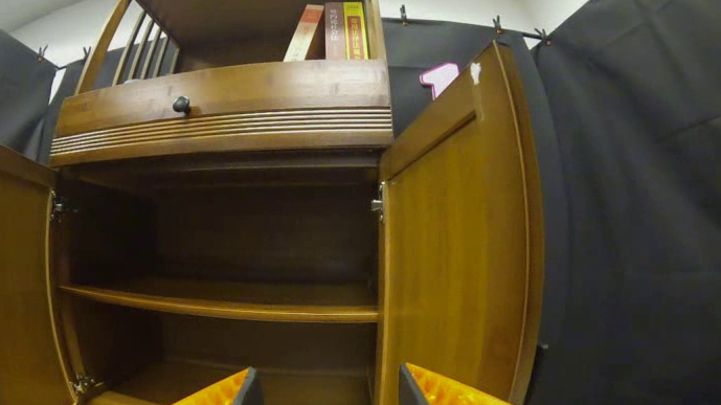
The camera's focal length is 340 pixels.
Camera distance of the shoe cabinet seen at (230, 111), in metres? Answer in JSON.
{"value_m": 0.412}
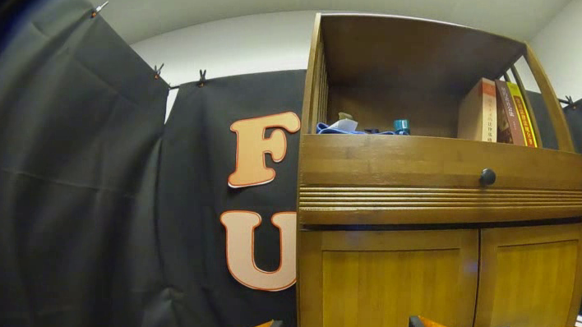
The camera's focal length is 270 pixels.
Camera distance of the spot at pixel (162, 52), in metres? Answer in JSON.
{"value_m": 1.654}
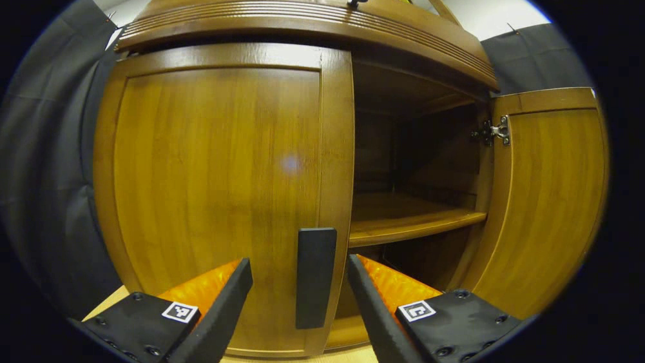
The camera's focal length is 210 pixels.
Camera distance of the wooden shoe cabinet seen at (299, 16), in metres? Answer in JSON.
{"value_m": 0.150}
